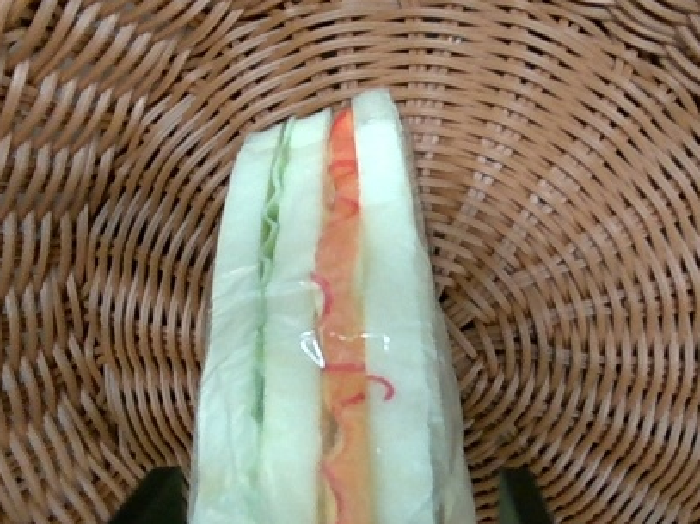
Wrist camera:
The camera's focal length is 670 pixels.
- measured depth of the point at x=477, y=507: 21.8 centimetres
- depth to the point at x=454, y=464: 14.3 centimetres
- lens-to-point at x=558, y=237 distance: 19.8 centimetres
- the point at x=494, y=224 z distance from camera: 20.0 centimetres
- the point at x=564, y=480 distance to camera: 21.0 centimetres
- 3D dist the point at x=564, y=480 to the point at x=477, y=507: 3.1 centimetres
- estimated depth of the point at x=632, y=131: 18.9 centimetres
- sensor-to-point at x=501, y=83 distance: 19.4 centimetres
